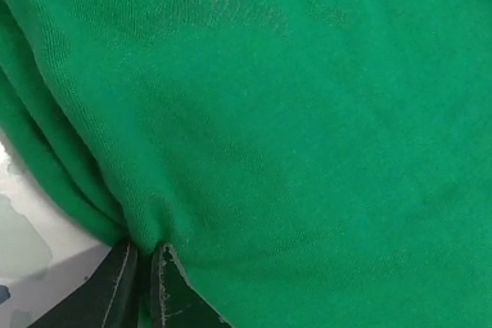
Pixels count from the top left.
To get my fingers lined up with the green cloth at [248, 62], which way and how far do I move sideways? Roughly is fine. Answer: My estimate is 32 mm to the right.
How far should I advance the hand so its fingertips are level with the green cloth at [248, 62]? Roughly is fine. Answer: Around 49 mm to go.
